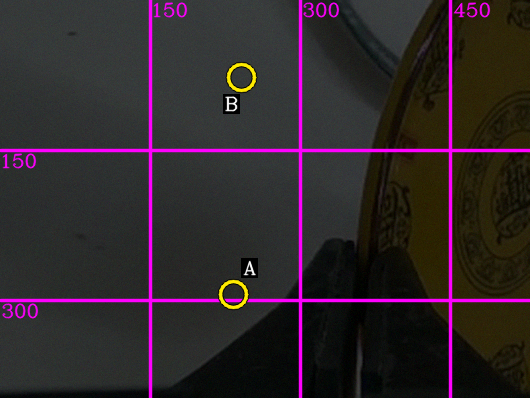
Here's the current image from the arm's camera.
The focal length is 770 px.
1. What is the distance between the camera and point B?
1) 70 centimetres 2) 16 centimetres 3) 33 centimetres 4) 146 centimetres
3
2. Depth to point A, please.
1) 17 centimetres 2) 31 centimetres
2
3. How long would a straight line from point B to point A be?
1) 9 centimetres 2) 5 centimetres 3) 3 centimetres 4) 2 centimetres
1
